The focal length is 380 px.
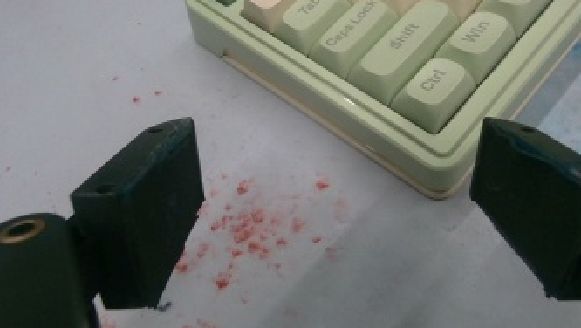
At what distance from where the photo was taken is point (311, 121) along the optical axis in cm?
15.7

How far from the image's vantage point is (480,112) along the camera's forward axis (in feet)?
0.374

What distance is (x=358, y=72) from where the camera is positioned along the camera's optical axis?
127 mm

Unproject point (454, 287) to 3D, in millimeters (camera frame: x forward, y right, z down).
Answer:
(113, 51, 38)

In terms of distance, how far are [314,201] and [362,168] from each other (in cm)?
2.2

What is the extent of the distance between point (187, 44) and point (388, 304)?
0.530 feet

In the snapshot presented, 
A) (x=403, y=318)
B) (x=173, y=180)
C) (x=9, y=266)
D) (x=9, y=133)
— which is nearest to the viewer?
(x=9, y=266)

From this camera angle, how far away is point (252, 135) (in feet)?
0.536

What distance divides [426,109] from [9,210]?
18.9 cm

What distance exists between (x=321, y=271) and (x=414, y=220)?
3.6 centimetres

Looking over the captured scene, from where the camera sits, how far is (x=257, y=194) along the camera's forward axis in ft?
0.489

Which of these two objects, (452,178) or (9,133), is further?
(9,133)

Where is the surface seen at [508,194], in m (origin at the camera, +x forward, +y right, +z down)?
(0.084, 0.051, 0.007)

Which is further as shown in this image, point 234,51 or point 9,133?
point 9,133

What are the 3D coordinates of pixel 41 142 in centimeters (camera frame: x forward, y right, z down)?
(20.0, -12.6, -1.1)

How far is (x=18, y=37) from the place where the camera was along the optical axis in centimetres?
25.3

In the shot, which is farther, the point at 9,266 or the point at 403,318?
the point at 403,318

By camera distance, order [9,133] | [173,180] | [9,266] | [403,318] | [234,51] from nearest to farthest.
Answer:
1. [9,266]
2. [173,180]
3. [403,318]
4. [234,51]
5. [9,133]

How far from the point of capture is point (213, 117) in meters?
0.174

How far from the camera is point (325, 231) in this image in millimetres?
134

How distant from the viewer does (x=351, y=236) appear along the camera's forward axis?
0.131 m

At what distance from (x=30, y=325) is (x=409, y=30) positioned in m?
0.124
